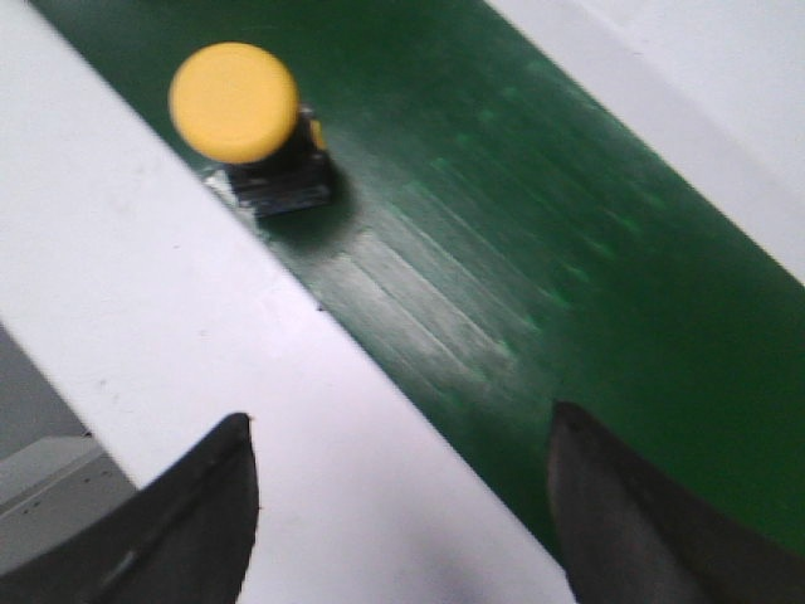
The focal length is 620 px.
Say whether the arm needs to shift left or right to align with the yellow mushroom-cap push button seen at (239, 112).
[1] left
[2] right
1
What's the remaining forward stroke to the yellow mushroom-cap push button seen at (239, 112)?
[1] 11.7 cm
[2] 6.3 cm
2
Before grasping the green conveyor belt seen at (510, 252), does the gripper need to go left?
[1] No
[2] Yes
1
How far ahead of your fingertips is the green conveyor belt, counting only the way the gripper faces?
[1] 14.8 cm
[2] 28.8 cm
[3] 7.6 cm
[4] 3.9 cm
1
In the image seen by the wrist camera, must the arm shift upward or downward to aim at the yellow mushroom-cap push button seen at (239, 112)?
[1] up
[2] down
1
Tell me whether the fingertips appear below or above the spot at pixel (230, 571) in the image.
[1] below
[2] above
2
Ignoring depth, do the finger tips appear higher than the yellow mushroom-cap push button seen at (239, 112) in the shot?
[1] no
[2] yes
1
